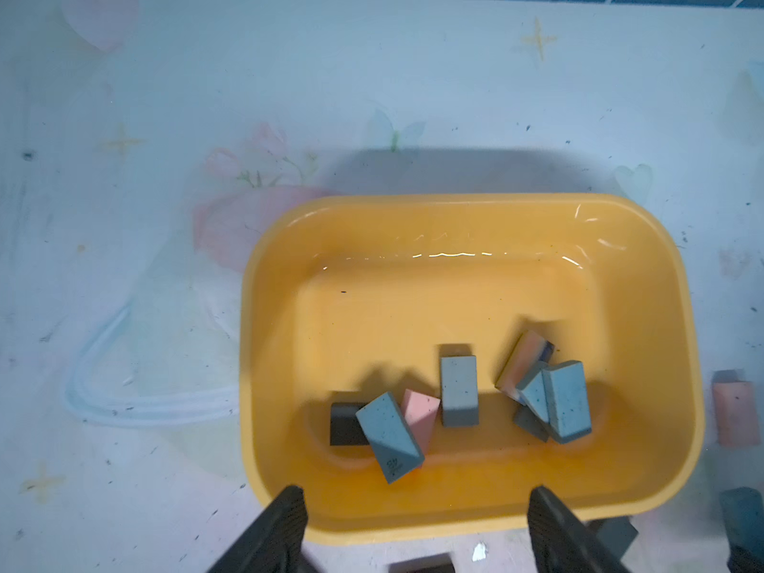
Input: After turning the image a quarter turn counterclockwise, would the teal eraser at 458,366 sit above or below the pink eraser at 735,402?
1: below
2: above
Output: 1
Input: In standard pixel coordinates, does the pink eraser at 735,402 have a larger x-coordinate than the blue eraser at 382,422?
1: no
2: yes
Output: 2
